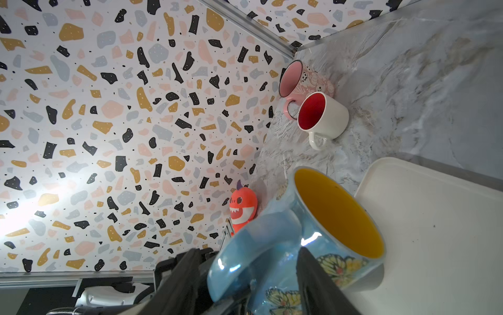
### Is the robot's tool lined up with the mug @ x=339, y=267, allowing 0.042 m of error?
no

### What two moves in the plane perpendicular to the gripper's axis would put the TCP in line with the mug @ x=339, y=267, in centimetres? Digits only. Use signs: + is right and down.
(5.8, 2.1)

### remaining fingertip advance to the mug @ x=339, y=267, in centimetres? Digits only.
0.9

